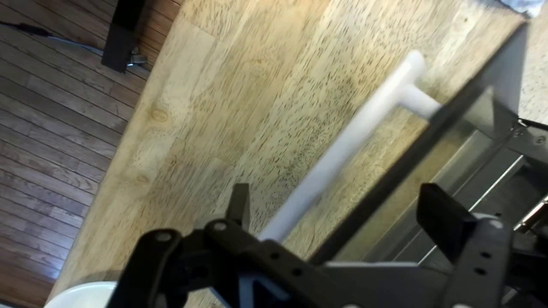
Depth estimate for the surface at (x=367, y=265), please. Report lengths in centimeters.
9.7 centimeters

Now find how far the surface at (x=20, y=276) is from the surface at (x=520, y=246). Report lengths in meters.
1.769 meters

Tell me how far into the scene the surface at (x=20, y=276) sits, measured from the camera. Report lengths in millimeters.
1341 millimeters

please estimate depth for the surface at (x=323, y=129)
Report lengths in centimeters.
31.0 centimeters

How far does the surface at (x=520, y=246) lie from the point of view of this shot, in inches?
4.4 inches

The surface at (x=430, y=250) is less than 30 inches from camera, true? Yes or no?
Yes

